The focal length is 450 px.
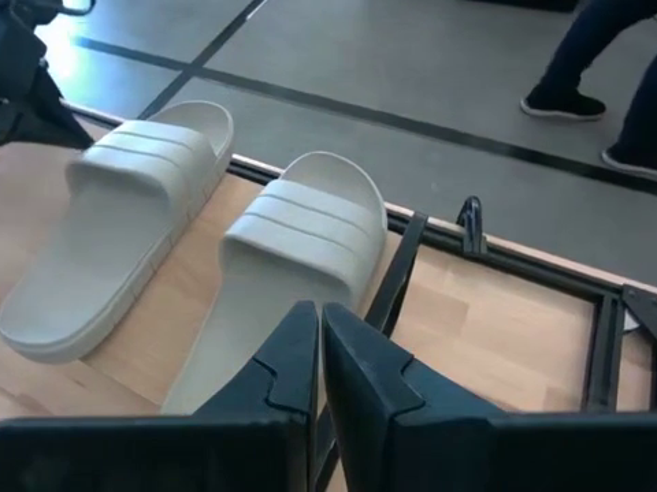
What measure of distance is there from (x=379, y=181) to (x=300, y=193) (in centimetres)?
142.6

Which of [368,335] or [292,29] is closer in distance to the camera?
[368,335]

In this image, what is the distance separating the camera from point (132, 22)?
7.776ft

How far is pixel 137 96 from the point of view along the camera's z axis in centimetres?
201.5

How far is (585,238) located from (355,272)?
153.3 centimetres

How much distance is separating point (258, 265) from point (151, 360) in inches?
3.96

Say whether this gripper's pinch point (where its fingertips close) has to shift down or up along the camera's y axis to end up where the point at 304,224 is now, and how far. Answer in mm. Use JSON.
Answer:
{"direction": "up", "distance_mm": 33}

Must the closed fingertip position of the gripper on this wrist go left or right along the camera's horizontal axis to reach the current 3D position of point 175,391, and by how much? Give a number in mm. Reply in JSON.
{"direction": "left", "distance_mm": 93}

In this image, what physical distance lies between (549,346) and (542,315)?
0.114ft

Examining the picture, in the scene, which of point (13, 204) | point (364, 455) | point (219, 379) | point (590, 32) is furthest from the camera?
point (590, 32)

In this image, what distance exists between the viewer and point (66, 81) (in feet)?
6.803

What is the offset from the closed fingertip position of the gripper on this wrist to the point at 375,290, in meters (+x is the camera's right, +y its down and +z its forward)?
(0.032, 0.013, 0.210)

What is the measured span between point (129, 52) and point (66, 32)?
1.538 feet

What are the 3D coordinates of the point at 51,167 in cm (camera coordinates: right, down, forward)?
(-26.7, -7.6, 40.5)

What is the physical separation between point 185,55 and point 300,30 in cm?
60.3

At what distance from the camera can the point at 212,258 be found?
0.351m

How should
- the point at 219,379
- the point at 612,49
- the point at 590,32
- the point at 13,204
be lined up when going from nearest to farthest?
the point at 219,379
the point at 13,204
the point at 590,32
the point at 612,49

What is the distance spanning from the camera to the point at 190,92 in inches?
79.86

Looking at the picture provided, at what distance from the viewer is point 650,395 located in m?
0.446

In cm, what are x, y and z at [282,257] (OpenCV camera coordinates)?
(-3.0, 0.7, 28.2)

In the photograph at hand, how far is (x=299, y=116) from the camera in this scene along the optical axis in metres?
1.925

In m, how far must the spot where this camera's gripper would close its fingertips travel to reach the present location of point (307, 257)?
0.170

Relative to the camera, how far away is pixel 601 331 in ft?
1.531

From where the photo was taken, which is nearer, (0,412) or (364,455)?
(364,455)

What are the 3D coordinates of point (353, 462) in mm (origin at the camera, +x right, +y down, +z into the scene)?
(4, 38, 79)

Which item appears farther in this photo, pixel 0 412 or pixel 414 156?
pixel 414 156

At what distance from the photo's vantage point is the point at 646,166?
1696mm
